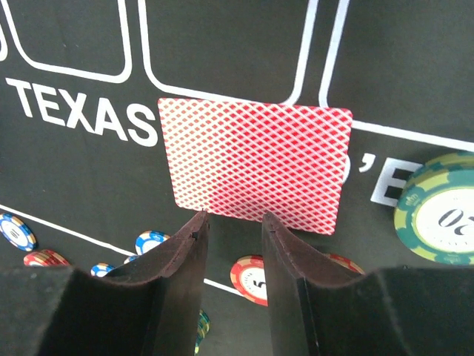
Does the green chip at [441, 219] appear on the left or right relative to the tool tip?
Right.
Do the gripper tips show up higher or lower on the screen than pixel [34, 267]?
Higher.
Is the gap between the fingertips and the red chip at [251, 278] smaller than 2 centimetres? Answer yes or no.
No.
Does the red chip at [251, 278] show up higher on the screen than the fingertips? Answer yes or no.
No.
